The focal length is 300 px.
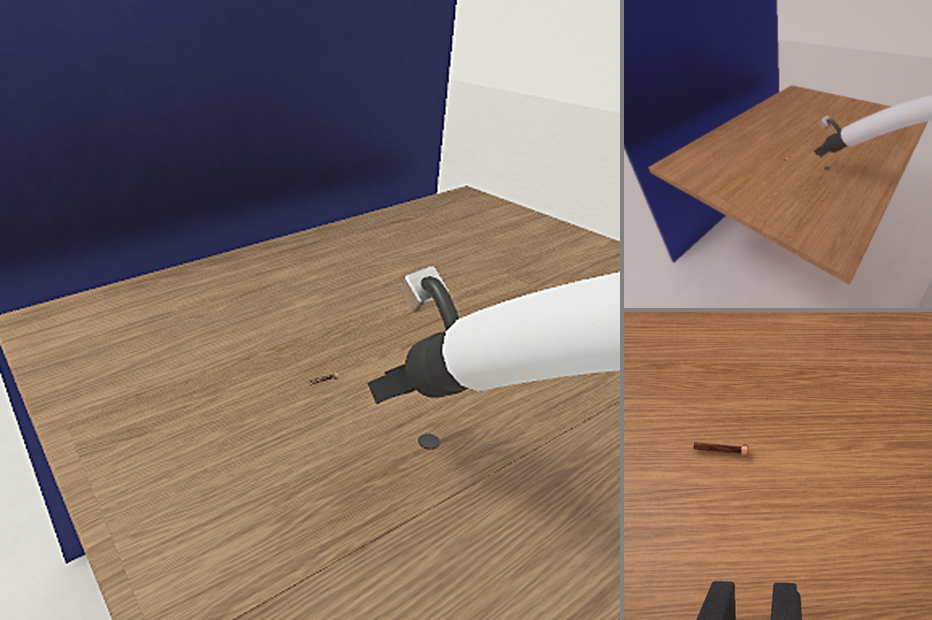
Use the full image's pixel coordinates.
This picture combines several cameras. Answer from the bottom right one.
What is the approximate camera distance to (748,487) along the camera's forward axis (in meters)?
0.206

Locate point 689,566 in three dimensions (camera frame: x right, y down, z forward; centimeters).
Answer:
(-5.1, 5.8, 17.4)

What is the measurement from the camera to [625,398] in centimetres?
24.4

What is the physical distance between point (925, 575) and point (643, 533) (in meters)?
0.173

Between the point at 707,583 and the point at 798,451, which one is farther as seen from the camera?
the point at 798,451

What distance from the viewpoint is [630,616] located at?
15.7 cm

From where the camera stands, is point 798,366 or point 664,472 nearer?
point 664,472

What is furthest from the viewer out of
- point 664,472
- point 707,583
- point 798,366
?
point 798,366

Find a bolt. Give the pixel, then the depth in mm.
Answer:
[722,448], 215 mm

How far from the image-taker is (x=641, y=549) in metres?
0.177

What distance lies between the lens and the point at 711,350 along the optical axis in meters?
0.289

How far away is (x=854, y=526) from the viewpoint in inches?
7.71

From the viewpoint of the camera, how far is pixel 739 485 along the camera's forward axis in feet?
0.677

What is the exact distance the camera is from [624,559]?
0.173 meters

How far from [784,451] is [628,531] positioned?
0.116 metres

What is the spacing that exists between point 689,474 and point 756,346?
160 millimetres

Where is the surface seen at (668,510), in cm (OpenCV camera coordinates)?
(-7.0, 2.8, 19.2)

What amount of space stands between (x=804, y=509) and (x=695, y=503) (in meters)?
0.072
